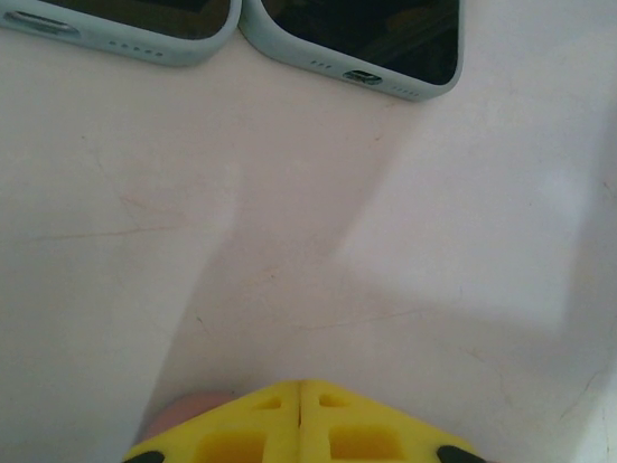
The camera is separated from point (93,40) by 8.3 cm.
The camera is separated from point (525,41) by 17.7 cm.
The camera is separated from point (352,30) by 11.4 cm.
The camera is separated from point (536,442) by 16.7 cm.
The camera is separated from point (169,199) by 9.4 cm.
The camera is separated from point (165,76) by 9.5 cm.
